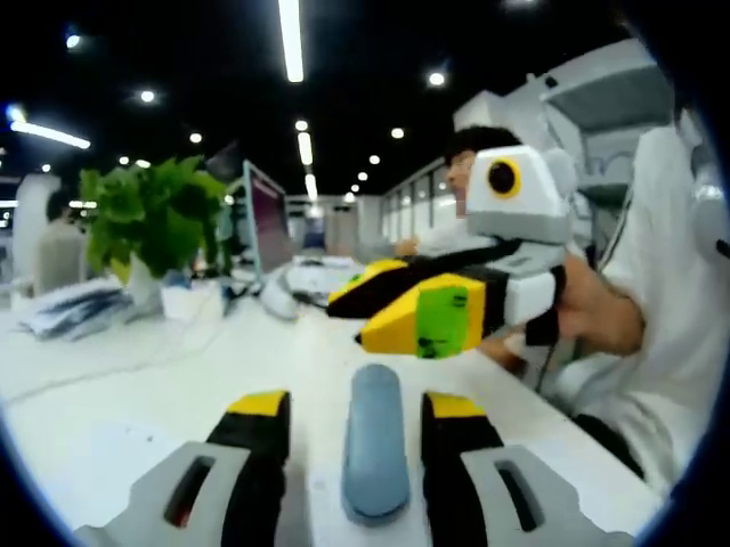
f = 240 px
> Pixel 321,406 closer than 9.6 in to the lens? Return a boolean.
true
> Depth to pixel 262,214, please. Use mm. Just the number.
468
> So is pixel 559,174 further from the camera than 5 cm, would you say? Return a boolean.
true
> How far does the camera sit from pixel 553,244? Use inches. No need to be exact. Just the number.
5
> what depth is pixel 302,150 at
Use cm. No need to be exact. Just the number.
421
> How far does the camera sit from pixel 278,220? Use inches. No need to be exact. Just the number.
24
